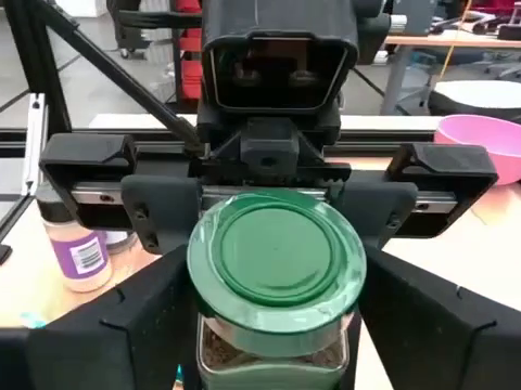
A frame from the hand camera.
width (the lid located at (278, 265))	44 mm.
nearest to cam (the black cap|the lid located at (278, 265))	The lid.
